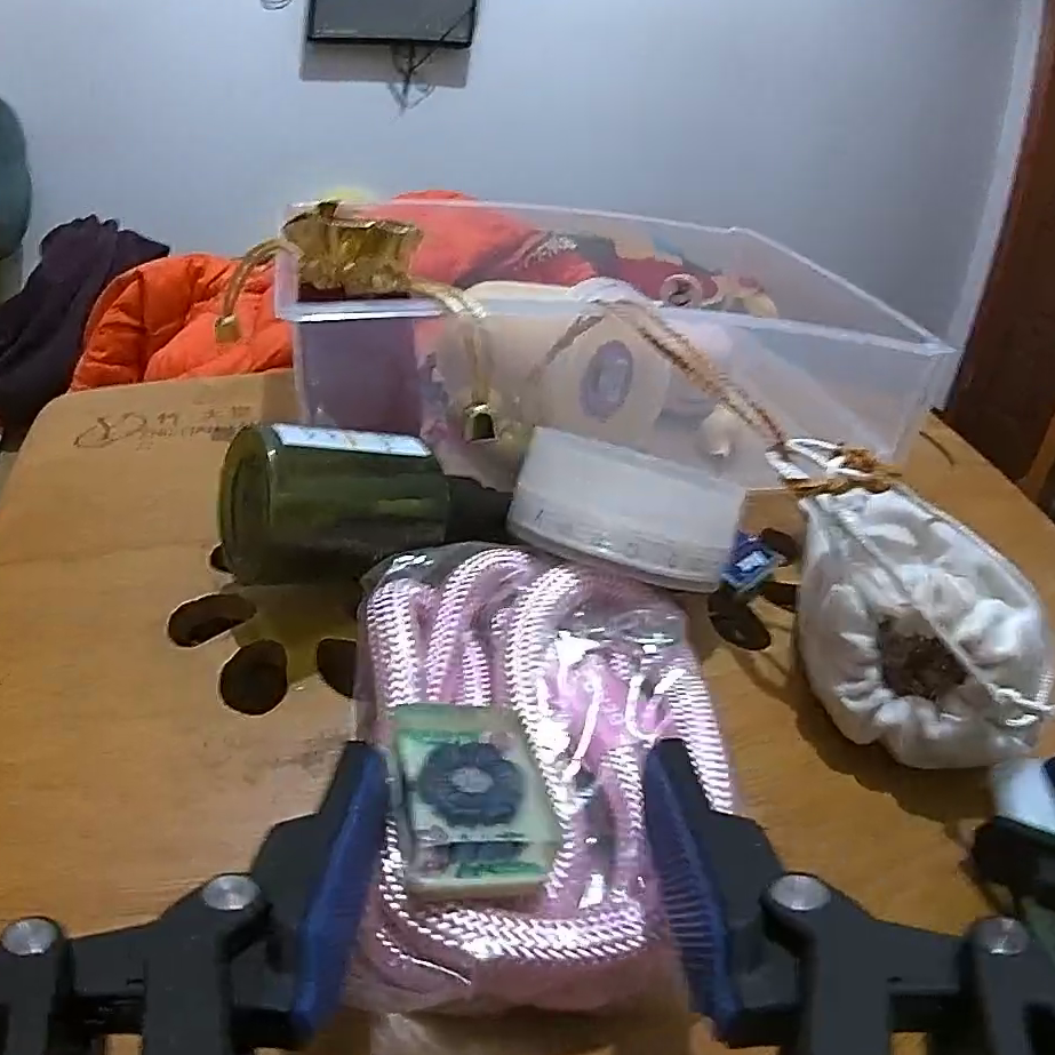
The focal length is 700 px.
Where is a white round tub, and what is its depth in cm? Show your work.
Pixel: (622, 518)
Edges: (518, 479), (733, 542)
Size in the image = sqrt((733 - 518)^2 + (542 - 479)^2) = 224 px
Actual size: about 6.0 cm
Depth = focal length * actual size / size in the image = 700 * 6.0 / 224 = 18.8 cm
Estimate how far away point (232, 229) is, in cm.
155.1
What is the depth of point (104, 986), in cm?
6.2
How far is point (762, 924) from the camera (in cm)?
7.3
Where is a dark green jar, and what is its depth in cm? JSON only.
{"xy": [336, 512], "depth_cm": 16.5}
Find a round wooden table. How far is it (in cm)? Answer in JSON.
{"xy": [85, 666], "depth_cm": 16.4}
